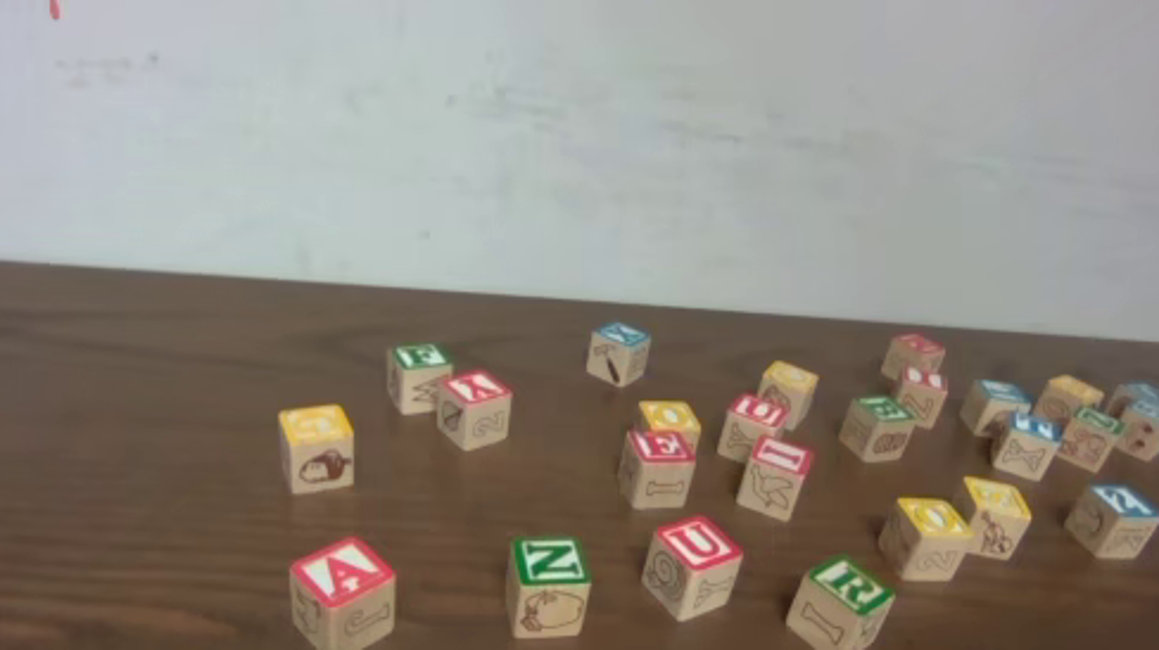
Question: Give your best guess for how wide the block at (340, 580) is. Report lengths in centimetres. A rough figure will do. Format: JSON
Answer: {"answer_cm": 4}

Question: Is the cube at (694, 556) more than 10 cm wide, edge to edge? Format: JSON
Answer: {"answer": false}

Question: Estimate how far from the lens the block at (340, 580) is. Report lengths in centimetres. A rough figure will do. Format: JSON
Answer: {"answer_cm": 29}

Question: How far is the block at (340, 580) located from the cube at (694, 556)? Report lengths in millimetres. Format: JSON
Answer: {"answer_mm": 145}

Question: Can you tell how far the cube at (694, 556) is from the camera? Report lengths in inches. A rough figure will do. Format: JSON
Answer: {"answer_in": 13}

